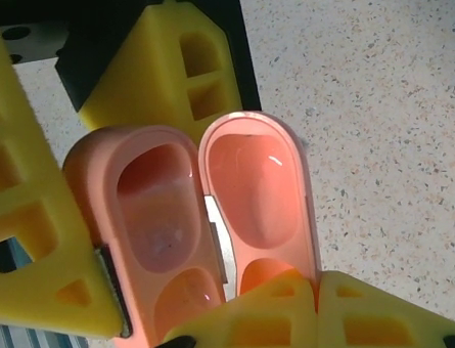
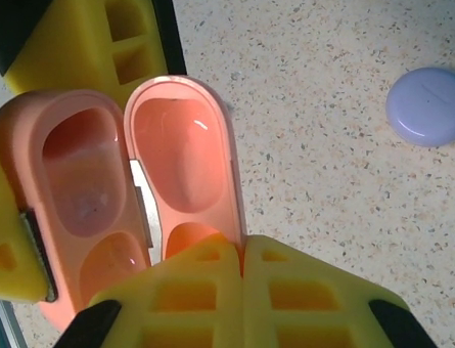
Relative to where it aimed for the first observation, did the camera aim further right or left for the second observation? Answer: right
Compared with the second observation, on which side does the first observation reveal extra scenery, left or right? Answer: left
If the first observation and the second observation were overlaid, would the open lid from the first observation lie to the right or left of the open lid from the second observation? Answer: right
